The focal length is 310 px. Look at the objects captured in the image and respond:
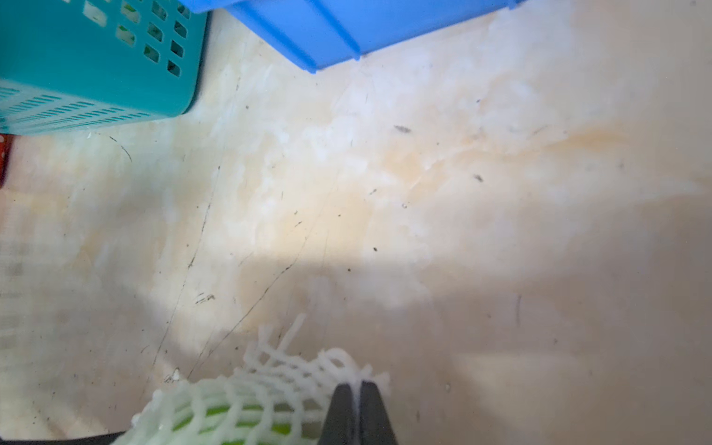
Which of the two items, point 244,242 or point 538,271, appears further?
point 244,242

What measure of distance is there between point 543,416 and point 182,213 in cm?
19.5

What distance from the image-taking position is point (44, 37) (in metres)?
0.120

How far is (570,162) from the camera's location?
9.5cm

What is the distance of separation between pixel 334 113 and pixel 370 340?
0.090 meters

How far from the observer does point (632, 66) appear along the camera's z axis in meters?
0.091

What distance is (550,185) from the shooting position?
9.7cm

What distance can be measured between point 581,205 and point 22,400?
0.433 m

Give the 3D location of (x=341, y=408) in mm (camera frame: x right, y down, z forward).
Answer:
(-4, 47, 85)

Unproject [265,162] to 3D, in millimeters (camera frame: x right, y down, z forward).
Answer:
(-46, -28, 158)

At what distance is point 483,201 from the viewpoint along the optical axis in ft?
0.347

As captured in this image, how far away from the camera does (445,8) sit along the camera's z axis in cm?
10.8

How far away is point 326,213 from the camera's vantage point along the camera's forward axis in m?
0.136

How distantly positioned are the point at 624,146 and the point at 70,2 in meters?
0.205

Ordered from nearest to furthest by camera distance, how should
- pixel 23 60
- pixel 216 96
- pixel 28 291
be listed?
pixel 23 60 < pixel 216 96 < pixel 28 291

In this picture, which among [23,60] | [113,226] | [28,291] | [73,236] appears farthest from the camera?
[28,291]

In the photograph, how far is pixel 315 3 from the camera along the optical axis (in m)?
0.102

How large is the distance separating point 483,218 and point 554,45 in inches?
2.16

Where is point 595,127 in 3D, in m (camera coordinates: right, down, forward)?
(0.070, -0.026, 0.094)

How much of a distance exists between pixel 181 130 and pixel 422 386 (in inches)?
7.69

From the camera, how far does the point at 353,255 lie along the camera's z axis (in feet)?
0.416

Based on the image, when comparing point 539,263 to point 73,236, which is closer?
point 539,263
